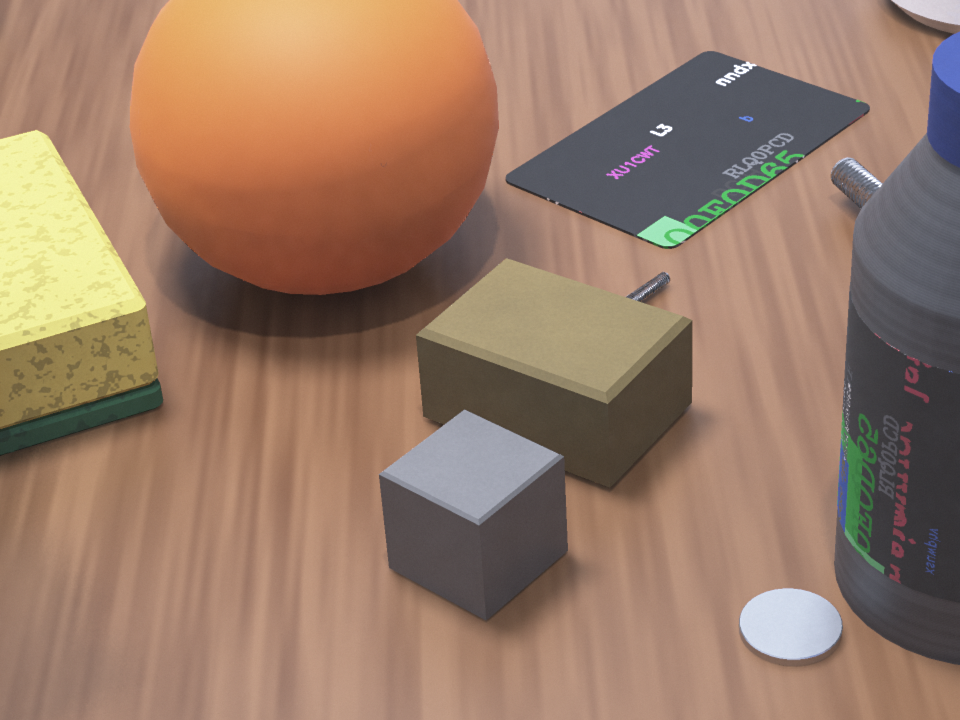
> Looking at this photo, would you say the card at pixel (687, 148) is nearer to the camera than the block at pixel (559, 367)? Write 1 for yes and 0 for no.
0
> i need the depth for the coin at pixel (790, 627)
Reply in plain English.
From the lens, the coin at pixel (790, 627) is about 38.2 cm away.
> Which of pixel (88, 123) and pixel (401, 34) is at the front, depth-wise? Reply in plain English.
Looking at pixel (88, 123) and pixel (401, 34), what sits nearer the lens is pixel (401, 34).
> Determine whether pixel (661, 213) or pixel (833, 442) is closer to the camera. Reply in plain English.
Weighing pixel (661, 213) against pixel (833, 442) for camera distance, the nearer is pixel (833, 442).
